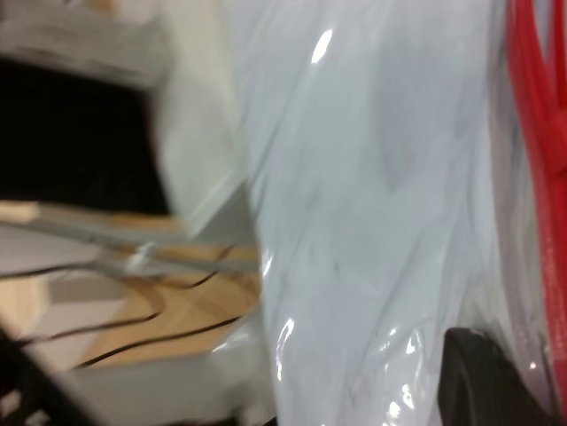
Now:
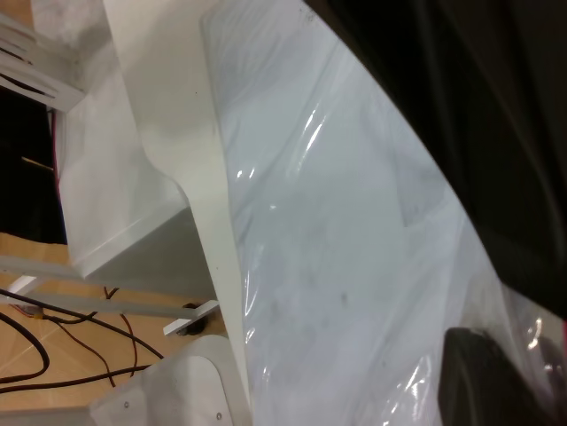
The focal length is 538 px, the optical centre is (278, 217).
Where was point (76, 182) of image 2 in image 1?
[172, 150]
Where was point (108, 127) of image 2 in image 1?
[188, 91]
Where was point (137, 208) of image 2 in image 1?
[225, 159]
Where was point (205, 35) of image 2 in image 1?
out of view
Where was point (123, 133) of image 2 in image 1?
[201, 93]
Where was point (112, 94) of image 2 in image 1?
[186, 60]
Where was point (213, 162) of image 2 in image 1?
[230, 55]
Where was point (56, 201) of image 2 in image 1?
[159, 171]
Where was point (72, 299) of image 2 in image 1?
[189, 256]
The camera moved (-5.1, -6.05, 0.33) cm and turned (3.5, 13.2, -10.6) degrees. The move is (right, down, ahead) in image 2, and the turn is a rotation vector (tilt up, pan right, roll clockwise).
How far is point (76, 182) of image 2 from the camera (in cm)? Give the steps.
Match in image 1: (172, 150)
Lens distortion: small
Without the rotation = (172, 150) rotated by (-3.5, -13.2, 10.6) degrees = (49, 148)
Parallax in y = 148 - 182 = -34 px
Pixels from centre = 148 - 217 = -69 px
Depth = (focal length * move down - pixels from centre * move ahead) / parallax = (538 * (-6.05) - (-69) * 0.33) / (-34) = (-3254.9 - (-22.77)) / (-34) = -3232.13 / (-34) = 95.1 cm
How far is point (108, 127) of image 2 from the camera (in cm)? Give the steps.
Match in image 1: (188, 91)
Lens distortion: small
Without the rotation = (188, 91) rotated by (-3.5, -13.2, 10.6) degrees = (80, 92)
Parallax in y = 92 - 127 = -35 px
Pixels from centre = 92 - 217 = -125 px
Depth = (focal length * move down - pixels from centre * move ahead) / parallax = (538 * (-6.05) - (-125) * 0.33) / (-35) = (-3254.9 - (-41.25)) / (-35) = -3213.65 / (-35) = 91.8 cm
